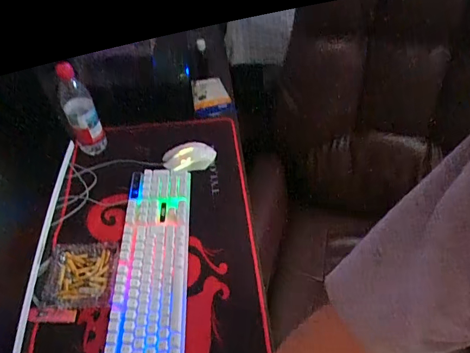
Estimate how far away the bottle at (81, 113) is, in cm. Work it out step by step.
Edges: (58, 62), (99, 154)
Real size ≈ 21.8 cm
Size in the image = sqrt((99 - 58)^2 + (154 - 62)^2) = 101 px
Focal length ≈ 400 px
Distance = focal length * real size / size in the image = 400 * 21.8 / 101 = 86.3 cm
